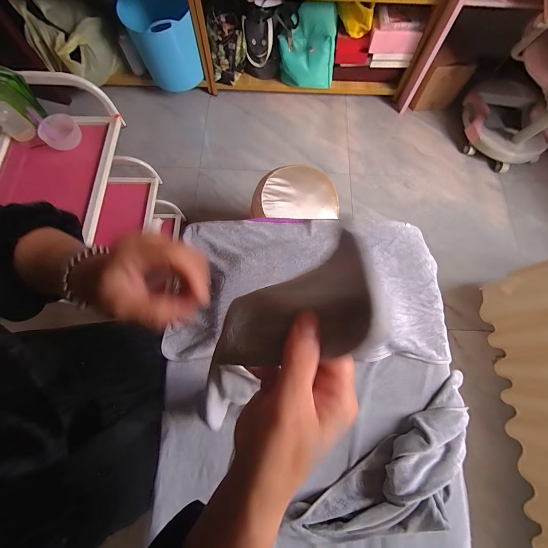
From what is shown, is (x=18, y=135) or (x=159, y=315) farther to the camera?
(x=18, y=135)

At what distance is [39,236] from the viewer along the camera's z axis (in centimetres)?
29.6

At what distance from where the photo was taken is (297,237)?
0.774 m

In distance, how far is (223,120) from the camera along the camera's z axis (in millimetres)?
1693

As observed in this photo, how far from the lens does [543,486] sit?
3.421 feet

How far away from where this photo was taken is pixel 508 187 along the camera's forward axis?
5.186 feet

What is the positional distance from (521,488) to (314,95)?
222.3 centimetres

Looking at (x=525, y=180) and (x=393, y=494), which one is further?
(x=525, y=180)

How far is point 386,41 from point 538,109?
36.52 inches

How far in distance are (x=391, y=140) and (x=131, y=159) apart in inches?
57.81

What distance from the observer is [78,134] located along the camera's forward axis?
77.8 centimetres

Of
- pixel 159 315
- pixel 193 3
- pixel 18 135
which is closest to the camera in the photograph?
pixel 159 315

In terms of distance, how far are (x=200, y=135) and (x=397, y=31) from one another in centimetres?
112.7

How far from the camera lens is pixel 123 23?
1345mm

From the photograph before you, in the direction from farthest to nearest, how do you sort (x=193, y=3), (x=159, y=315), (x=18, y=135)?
(x=193, y=3)
(x=18, y=135)
(x=159, y=315)

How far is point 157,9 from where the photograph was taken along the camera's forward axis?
4.237 feet

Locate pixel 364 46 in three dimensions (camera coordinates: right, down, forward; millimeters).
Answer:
(486, -1219, 1457)

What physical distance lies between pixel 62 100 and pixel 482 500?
3.011 metres

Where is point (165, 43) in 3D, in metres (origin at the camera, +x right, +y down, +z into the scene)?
(-0.547, -1.158, 1.367)

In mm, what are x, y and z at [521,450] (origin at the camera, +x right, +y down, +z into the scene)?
(1020, 726, 1121)

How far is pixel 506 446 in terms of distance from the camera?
46.27 inches

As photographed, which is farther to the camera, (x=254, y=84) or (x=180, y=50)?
(x=254, y=84)

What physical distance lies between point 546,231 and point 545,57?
83.8cm
